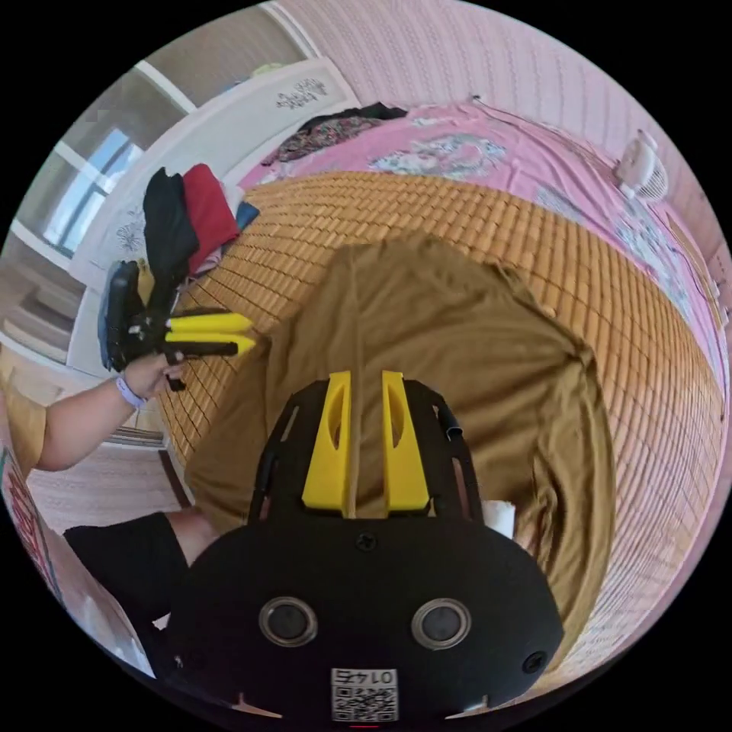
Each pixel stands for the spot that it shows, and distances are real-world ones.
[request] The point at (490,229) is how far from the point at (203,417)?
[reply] Roughly 56.8 cm
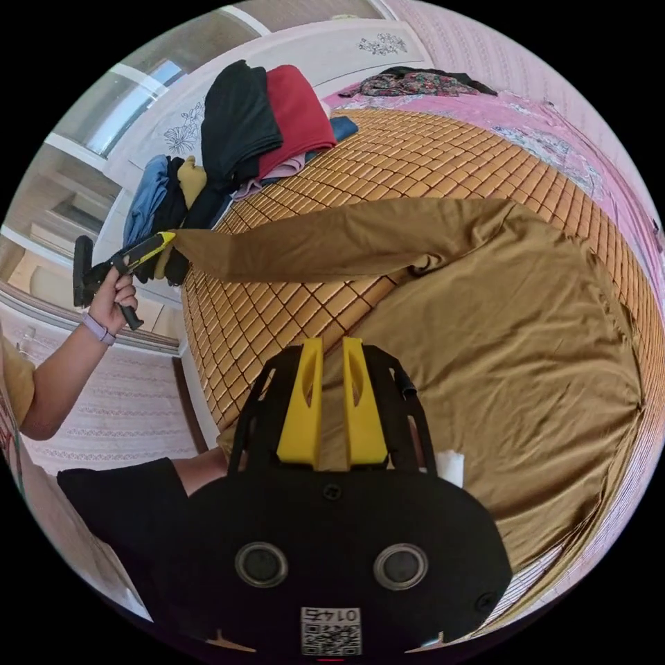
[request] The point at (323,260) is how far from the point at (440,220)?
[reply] Roughly 17.9 cm
